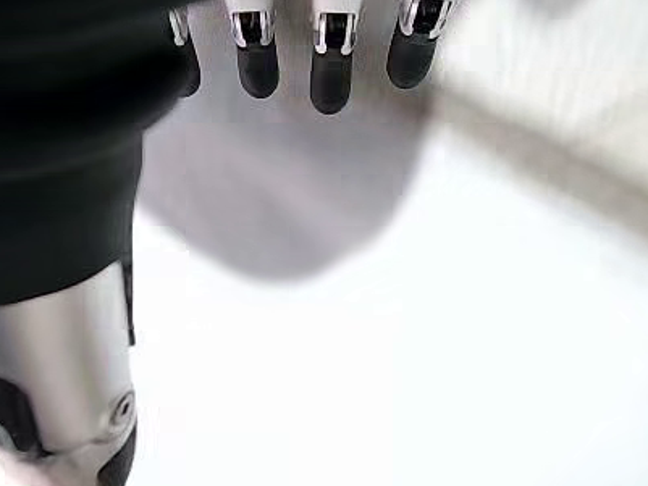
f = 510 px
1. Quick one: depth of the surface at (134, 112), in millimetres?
70 mm.
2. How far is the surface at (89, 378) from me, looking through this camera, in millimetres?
94 mm.
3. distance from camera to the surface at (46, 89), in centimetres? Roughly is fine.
6 cm.
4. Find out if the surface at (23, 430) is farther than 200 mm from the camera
No.
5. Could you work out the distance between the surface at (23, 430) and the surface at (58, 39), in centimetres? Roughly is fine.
7 cm.
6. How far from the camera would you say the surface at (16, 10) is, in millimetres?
53 mm.
